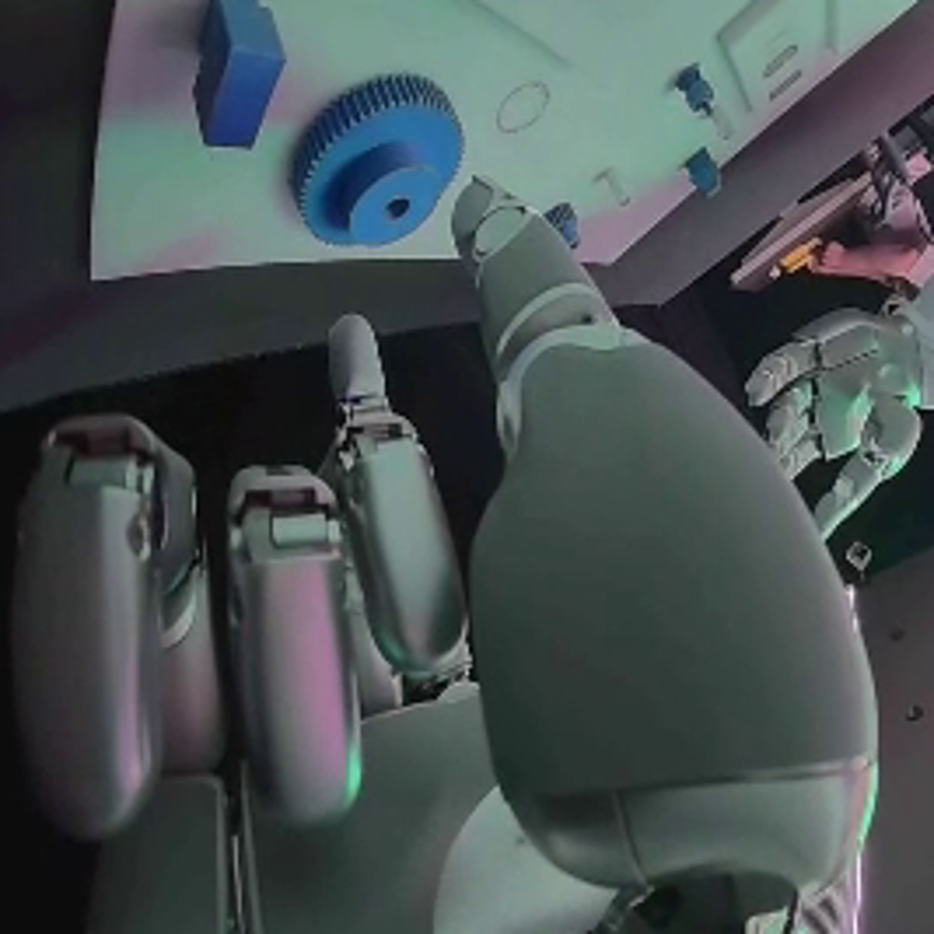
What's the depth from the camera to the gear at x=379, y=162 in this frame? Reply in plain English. The gear at x=379, y=162 sits 13.5cm from the camera.
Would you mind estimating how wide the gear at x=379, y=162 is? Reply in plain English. The breadth of the gear at x=379, y=162 is about 5.6cm.
